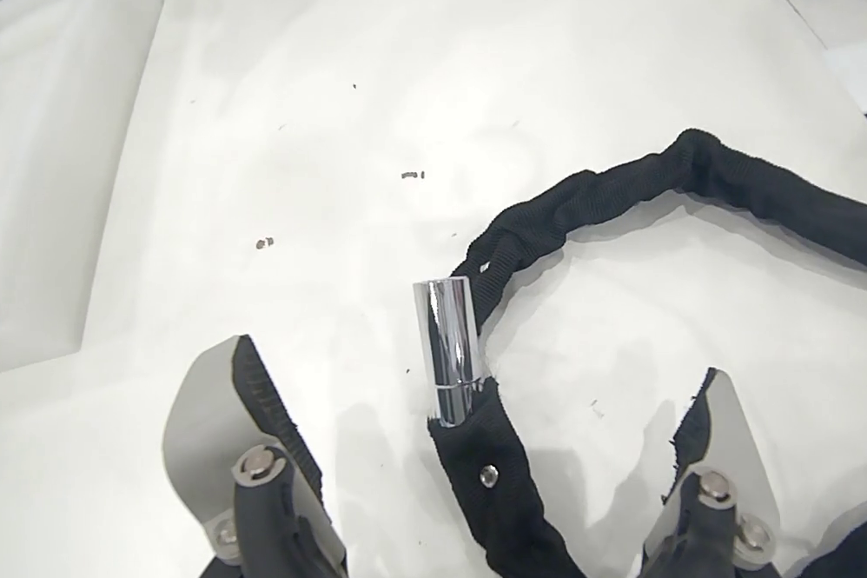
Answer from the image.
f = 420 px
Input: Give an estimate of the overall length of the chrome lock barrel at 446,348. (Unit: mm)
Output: Around 43 millimetres.
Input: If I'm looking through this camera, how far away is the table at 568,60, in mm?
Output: Around 212 millimetres.
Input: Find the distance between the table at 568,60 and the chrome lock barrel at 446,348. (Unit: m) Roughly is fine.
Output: Around 0.18 metres.
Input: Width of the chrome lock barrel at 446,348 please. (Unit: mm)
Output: Around 17 millimetres.
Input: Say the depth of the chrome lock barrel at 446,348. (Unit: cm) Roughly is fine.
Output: Around 13 centimetres.
